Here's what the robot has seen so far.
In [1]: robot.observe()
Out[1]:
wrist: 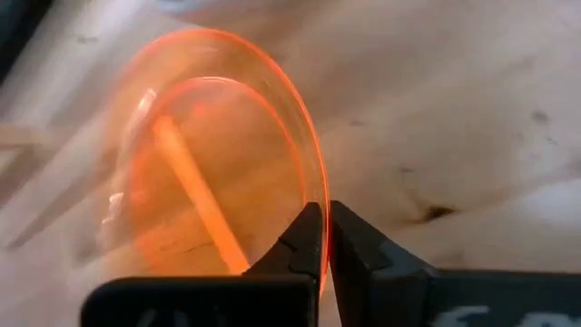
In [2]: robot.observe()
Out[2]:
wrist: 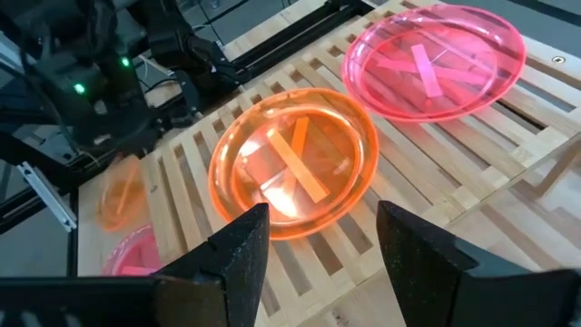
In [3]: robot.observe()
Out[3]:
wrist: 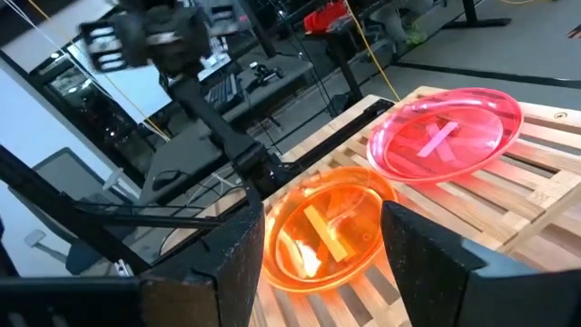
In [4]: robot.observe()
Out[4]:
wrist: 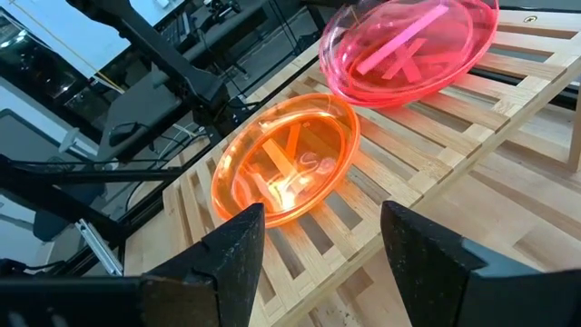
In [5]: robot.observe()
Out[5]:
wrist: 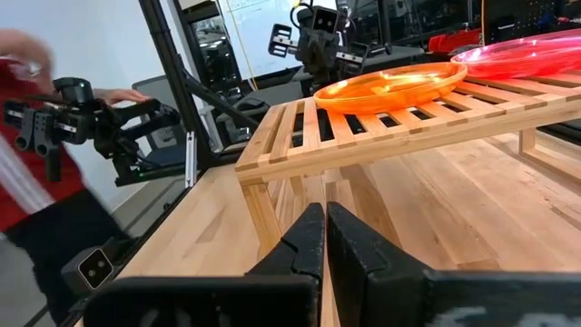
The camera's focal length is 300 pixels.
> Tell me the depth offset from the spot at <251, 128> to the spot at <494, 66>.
-465 millimetres.
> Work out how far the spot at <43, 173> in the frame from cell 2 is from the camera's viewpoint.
577 millimetres.
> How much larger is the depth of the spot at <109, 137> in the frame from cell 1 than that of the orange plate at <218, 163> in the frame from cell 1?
53 millimetres.
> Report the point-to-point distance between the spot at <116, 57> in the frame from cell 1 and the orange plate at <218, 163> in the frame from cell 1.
117 millimetres.
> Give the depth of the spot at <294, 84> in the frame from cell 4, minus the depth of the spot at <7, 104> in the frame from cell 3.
-2215 millimetres.
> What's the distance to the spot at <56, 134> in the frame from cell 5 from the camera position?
616 millimetres.
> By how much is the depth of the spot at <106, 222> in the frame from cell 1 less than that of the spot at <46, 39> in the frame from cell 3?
2579 millimetres.
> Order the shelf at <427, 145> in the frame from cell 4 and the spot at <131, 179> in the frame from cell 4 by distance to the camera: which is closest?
The shelf at <427, 145> in the frame from cell 4.
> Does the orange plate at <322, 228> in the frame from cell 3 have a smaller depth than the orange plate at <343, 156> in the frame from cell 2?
No.
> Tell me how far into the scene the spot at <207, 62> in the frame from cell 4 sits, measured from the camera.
907 millimetres.
